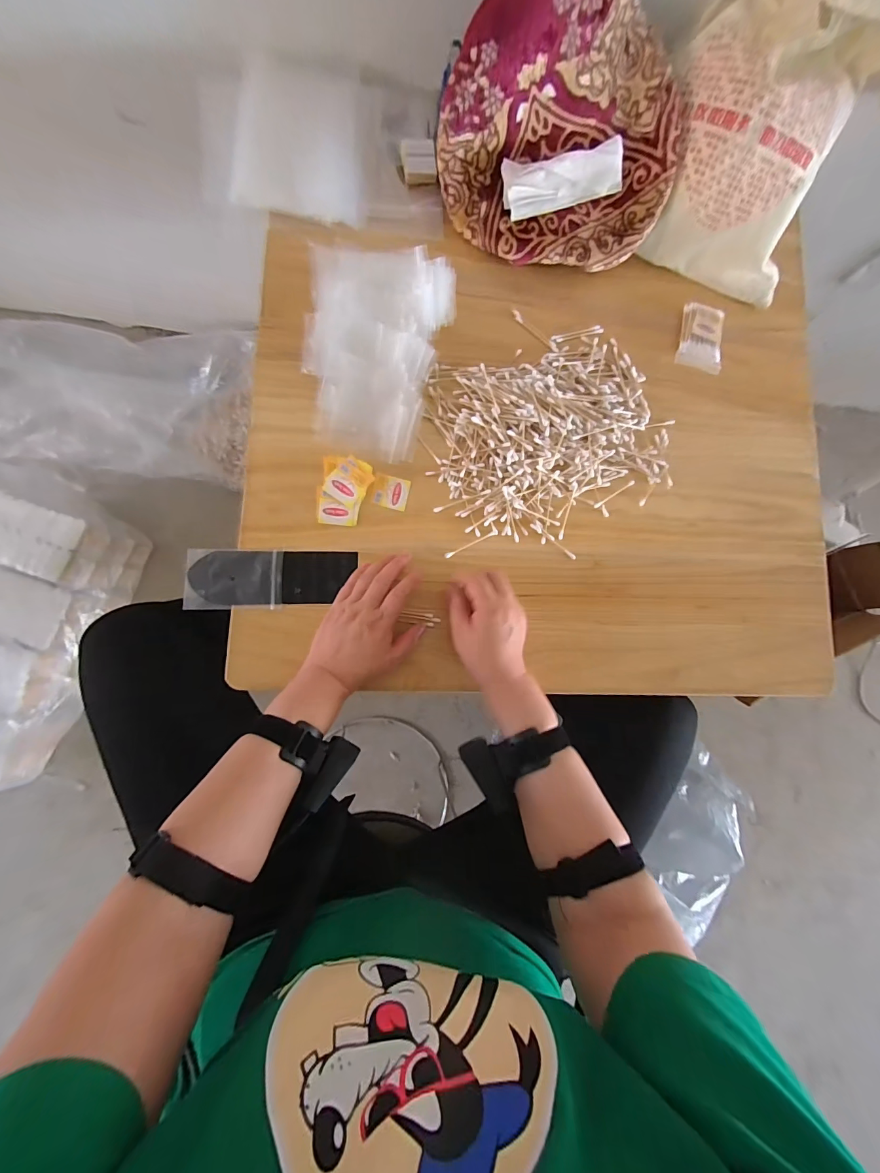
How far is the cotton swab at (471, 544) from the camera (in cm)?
49.3
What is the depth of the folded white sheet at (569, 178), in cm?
49.1
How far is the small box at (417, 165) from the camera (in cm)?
52.8
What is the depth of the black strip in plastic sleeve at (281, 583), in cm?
45.5
